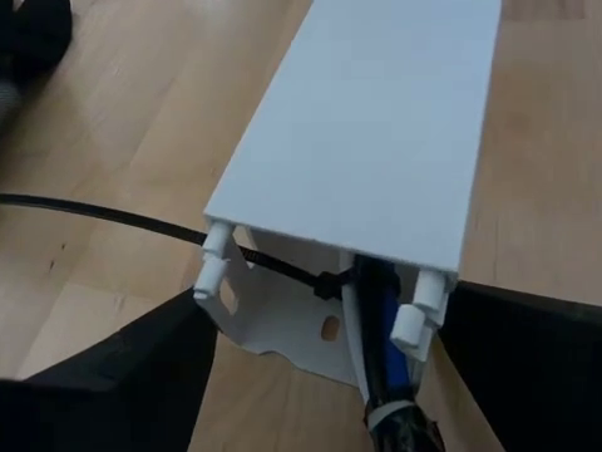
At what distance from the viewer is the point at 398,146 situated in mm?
84

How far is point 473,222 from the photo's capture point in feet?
0.428

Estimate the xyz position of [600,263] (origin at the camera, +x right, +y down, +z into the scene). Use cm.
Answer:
(8.6, 1.1, 11.7)

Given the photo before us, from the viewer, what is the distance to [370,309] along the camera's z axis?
9.3cm

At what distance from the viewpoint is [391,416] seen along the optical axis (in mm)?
80

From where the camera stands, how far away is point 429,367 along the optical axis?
0.110 m

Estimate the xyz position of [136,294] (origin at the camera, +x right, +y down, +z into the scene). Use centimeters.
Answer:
(-5.6, 2.3, 13.6)

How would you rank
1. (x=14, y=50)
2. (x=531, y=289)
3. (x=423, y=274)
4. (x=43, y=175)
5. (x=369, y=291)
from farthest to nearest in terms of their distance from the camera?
(x=14, y=50) > (x=43, y=175) > (x=531, y=289) > (x=369, y=291) > (x=423, y=274)

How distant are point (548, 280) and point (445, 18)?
0.078 metres

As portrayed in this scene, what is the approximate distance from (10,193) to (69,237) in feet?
0.147

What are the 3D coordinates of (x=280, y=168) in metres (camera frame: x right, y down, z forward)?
(-0.004, -0.012, 0.086)

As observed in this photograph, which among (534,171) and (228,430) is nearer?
(228,430)

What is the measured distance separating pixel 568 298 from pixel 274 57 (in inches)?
6.07

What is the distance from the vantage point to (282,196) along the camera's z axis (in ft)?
0.270

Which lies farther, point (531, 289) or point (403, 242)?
point (531, 289)

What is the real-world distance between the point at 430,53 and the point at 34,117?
192 millimetres

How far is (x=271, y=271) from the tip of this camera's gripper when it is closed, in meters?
0.021

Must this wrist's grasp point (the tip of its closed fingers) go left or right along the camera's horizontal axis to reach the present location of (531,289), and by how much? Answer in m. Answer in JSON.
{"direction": "right", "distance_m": 0.058}

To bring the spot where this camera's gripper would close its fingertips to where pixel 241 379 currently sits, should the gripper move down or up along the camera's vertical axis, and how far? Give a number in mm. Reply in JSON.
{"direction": "down", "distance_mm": 24}

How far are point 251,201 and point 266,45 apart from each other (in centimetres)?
14.0

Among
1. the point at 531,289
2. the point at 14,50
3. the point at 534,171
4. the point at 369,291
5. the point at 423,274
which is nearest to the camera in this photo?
the point at 423,274

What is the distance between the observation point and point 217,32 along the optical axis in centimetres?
21.0

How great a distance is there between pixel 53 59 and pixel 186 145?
4.52 inches

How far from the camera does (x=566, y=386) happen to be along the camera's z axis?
6.4 centimetres

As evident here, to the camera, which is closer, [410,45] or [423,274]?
[423,274]

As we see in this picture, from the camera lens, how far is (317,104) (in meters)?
0.094

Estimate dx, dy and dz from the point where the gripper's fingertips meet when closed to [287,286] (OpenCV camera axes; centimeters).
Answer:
(-1.2, -0.2, 1.1)
